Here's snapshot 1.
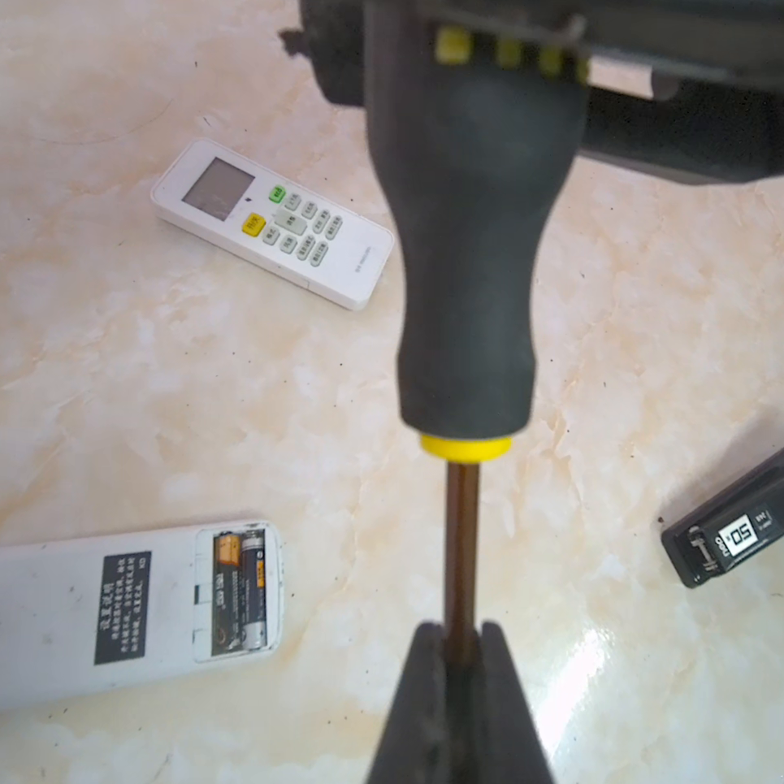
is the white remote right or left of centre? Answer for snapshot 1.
Left
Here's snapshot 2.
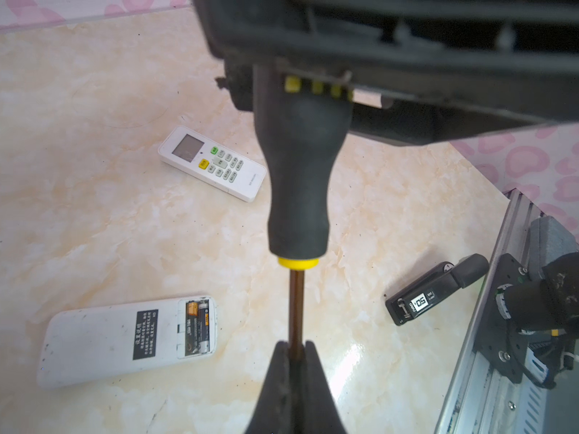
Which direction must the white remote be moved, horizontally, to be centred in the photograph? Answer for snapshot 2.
Right
